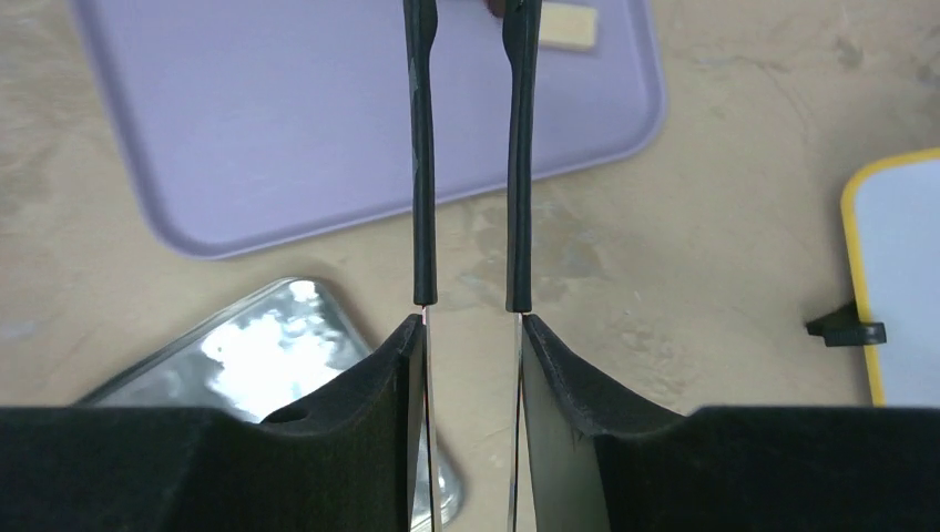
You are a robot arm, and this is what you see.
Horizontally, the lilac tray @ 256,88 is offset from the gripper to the left.
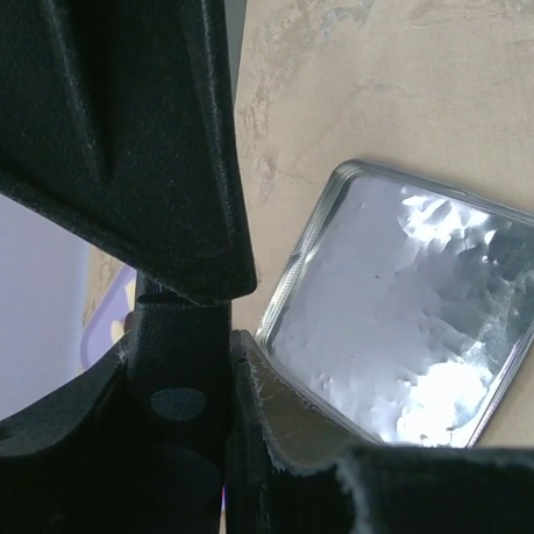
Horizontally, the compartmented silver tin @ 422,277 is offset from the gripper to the right.
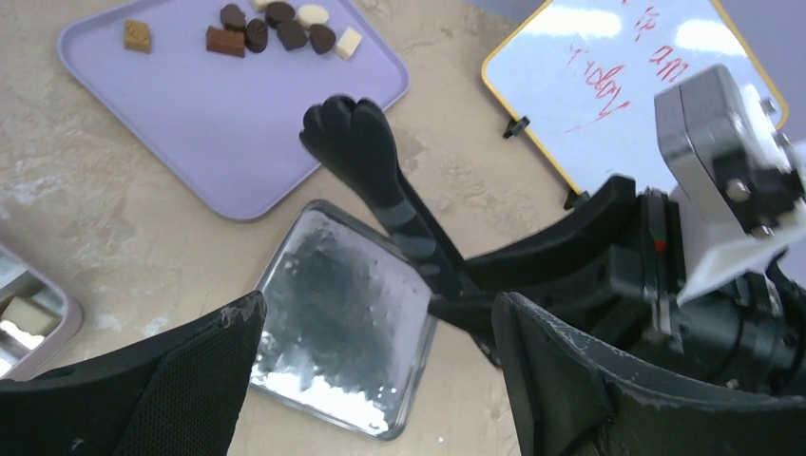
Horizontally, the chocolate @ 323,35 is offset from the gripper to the left.
